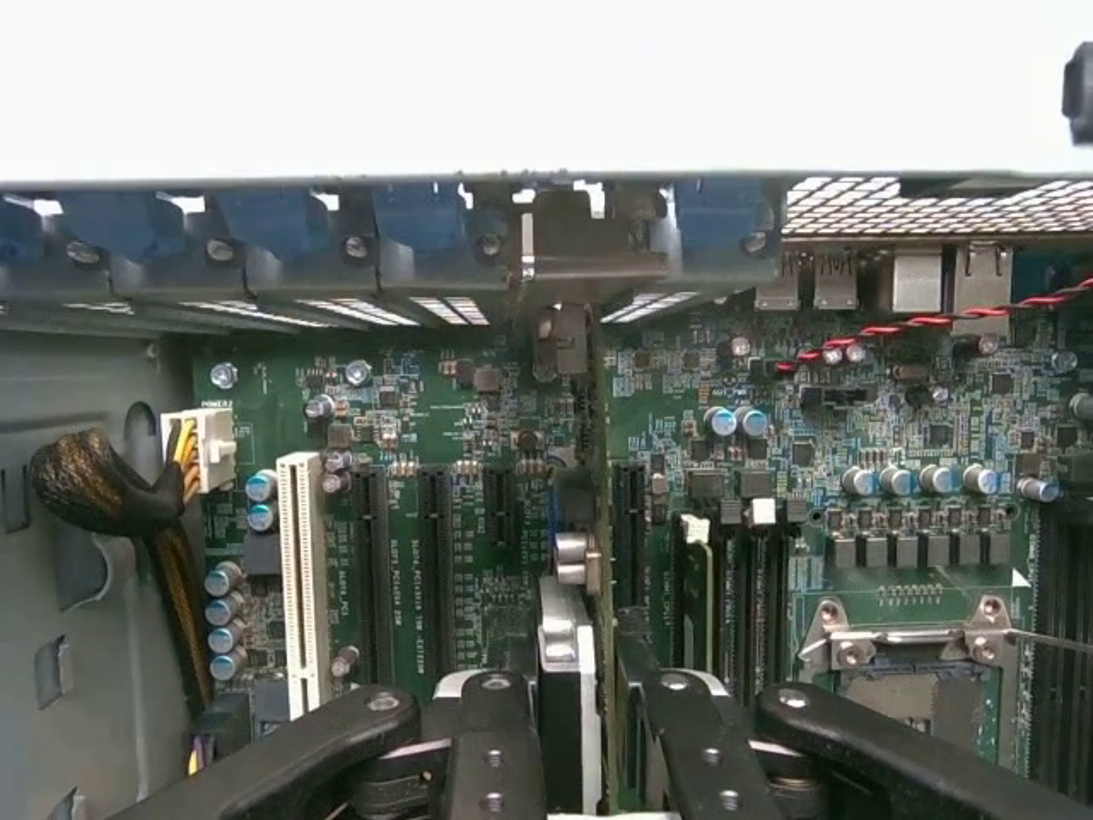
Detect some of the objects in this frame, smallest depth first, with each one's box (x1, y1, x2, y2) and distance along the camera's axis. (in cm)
1. white power connector: [161, 408, 237, 494]; 19.3 cm
2. white PCI slot: [277, 453, 331, 719]; 20.2 cm
3. green circuit board: [605, 306, 1084, 770]; 20.3 cm
4. silver capacitor: [304, 395, 336, 420]; 20.3 cm
5. silver capacitor: [244, 468, 277, 504]; 20.5 cm
6. silver capacitor: [203, 560, 244, 598]; 20.8 cm
7. silver capacitor: [205, 591, 244, 627]; 20.9 cm
8. silver capacitor: [207, 618, 246, 654]; 20.9 cm
9. black expansion slot: [352, 466, 395, 682]; 21.0 cm
10. silver capacitor: [210, 647, 248, 682]; 21.0 cm
11. silver capacitor: [704, 407, 738, 437]; 21.0 cm
12. black expansion slot: [611, 465, 649, 606]; 21.0 cm
13. black expansion slot: [482, 466, 523, 555]; 21.1 cm
14. black expansion slot: [417, 465, 454, 682]; 21.3 cm
15. green circuit board: [195, 331, 574, 699]; 21.3 cm
16. silver capacitor: [840, 466, 876, 497]; 21.4 cm
17. silver capacitor: [880, 466, 912, 497]; 21.4 cm
18. silver capacitor: [961, 465, 1001, 495]; 21.5 cm
19. silver capacitor: [919, 465, 956, 495]; 21.5 cm
20. silver capacitor: [1016, 477, 1061, 504]; 21.9 cm

